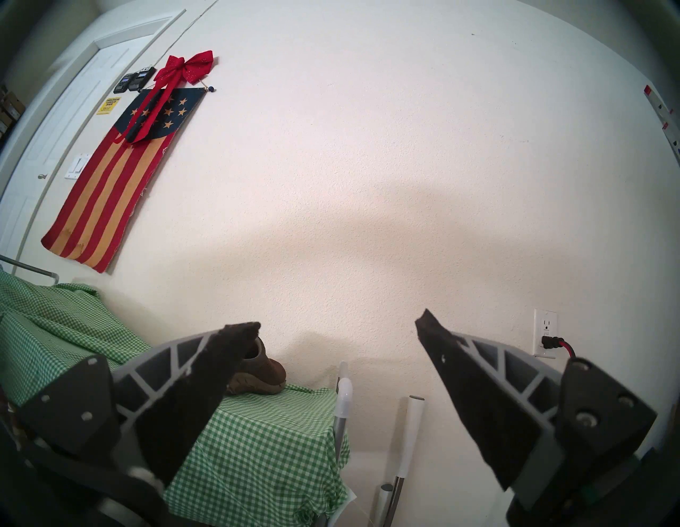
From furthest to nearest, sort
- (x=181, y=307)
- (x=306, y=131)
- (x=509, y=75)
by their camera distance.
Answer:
(x=509, y=75) > (x=306, y=131) > (x=181, y=307)

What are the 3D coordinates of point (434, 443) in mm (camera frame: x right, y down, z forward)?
(205, 386, 485)

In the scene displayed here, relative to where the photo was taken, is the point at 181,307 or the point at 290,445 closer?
the point at 290,445

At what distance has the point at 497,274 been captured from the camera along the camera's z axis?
1.950 feet

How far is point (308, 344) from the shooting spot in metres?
0.563

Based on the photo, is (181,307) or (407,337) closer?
(407,337)

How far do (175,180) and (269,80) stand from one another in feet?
1.558

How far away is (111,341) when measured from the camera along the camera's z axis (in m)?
0.441

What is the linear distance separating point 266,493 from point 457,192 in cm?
72.1

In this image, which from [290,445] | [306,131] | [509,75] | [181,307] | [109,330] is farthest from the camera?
[509,75]

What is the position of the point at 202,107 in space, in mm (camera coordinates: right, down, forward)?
(-461, -517, 814)

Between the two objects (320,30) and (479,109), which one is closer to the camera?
(479,109)

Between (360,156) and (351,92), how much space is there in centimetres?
26.7

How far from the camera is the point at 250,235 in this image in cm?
65.2

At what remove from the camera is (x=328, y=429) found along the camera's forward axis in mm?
243

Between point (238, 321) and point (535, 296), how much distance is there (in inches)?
28.03

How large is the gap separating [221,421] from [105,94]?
145.0 cm

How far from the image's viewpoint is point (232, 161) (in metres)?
0.729

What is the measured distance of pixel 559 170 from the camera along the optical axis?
0.682 meters

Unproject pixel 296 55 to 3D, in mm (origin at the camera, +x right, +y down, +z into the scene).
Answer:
(-150, -755, 877)

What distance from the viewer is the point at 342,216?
659mm

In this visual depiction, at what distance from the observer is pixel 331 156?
0.719m

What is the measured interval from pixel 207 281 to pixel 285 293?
0.202 meters
